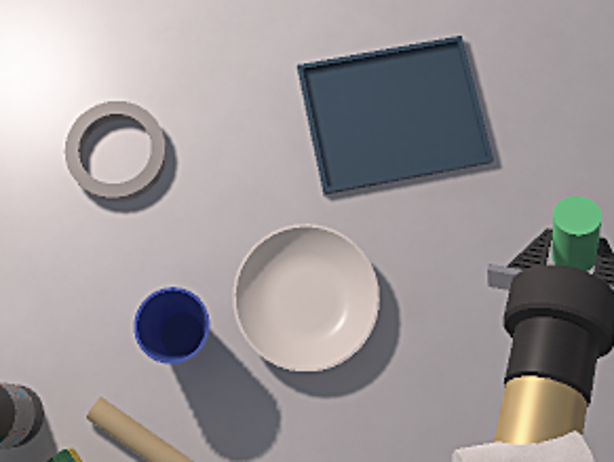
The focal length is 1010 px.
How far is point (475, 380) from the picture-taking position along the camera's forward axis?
1045mm

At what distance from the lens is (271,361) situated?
1.010 m

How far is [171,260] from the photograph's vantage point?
1057 millimetres

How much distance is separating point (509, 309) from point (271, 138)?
1.444ft

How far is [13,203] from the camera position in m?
1.063

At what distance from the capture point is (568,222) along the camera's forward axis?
73.6cm

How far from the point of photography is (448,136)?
1087mm

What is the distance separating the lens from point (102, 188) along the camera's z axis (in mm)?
1044

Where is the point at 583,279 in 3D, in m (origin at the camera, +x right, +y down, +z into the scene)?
(0.189, 0.033, 0.697)

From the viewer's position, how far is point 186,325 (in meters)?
1.042

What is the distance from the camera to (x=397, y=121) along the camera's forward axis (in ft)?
3.571

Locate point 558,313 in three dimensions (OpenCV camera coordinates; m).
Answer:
(0.170, 0.055, 0.691)

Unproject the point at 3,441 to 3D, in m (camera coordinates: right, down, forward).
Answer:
(-0.269, 0.185, 0.914)
